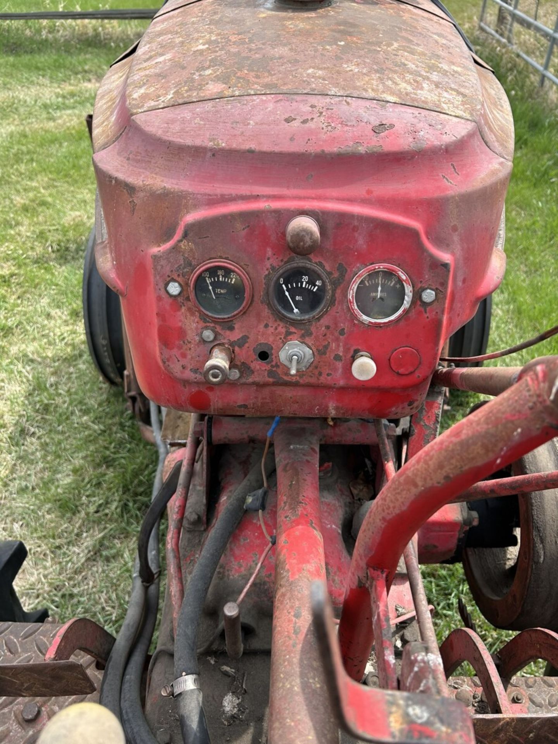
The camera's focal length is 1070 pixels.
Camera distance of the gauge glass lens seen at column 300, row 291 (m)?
~0.911 m

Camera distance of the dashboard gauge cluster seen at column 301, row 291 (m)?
~0.911 m

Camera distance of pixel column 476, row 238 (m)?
~0.932 m

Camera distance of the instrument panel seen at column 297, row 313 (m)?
~0.916 m

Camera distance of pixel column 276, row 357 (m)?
~0.934 m

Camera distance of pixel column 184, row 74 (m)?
~0.979 m

